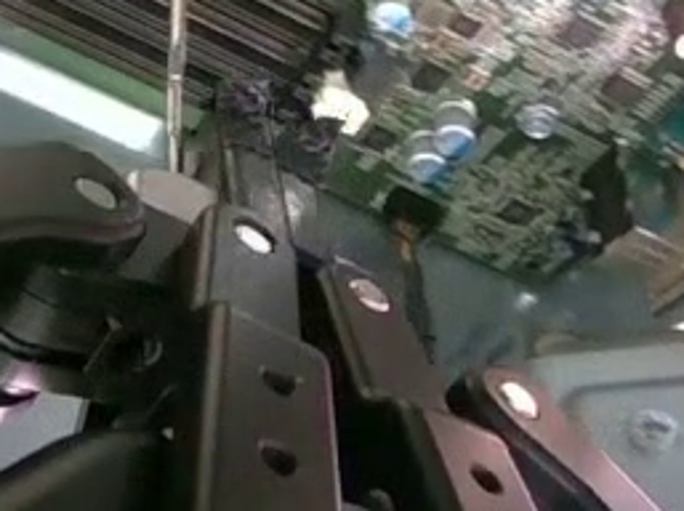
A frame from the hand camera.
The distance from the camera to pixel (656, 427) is 18.7 cm.
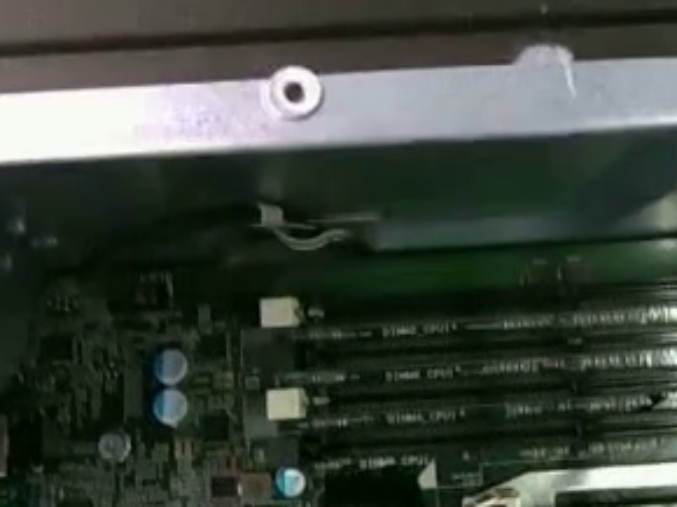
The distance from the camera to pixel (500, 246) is 23.0 cm.
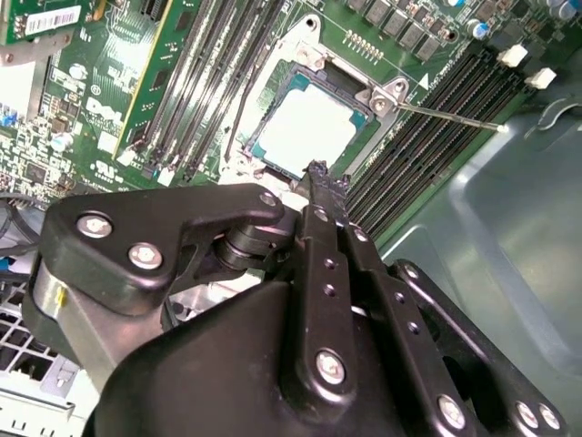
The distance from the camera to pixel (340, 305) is 8.0 cm.
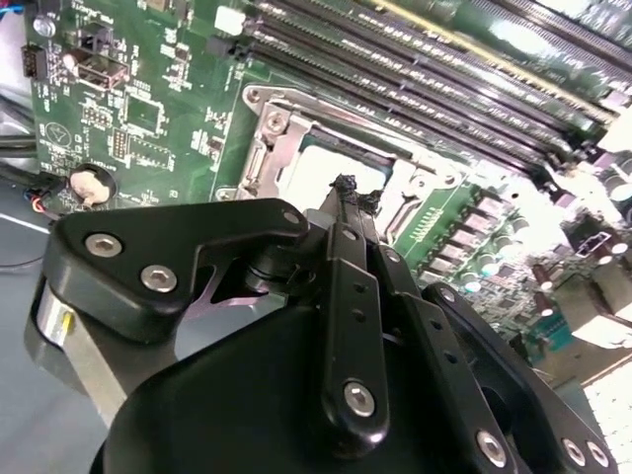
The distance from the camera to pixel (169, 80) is 16.5 cm.
